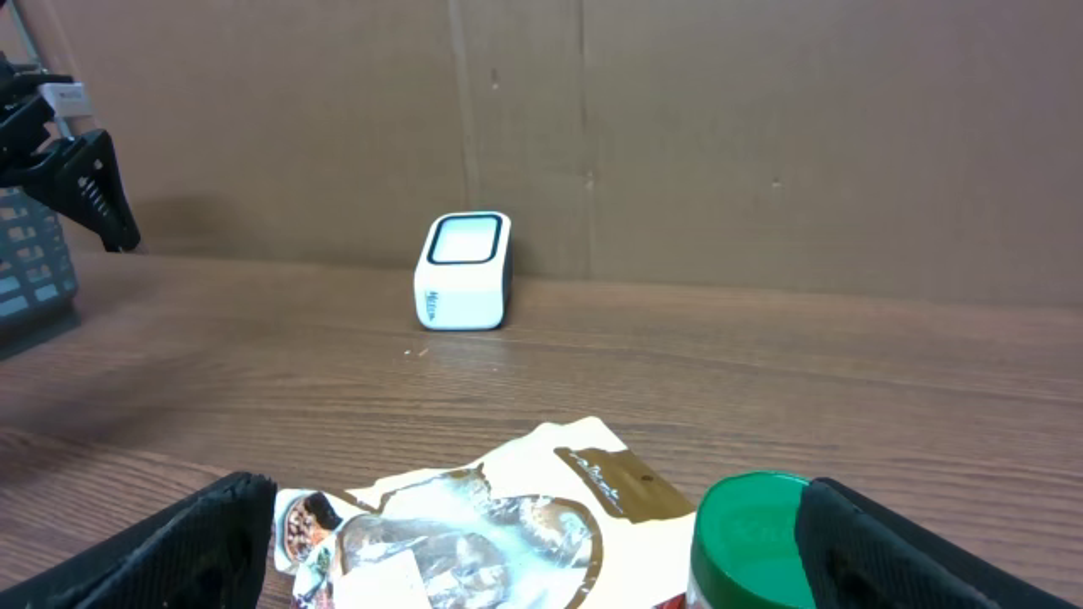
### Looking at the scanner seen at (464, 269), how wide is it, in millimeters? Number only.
95

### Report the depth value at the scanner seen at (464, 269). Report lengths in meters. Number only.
0.547

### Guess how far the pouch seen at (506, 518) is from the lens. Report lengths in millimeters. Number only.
304

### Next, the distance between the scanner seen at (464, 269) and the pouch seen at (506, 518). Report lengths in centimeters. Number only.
29.2

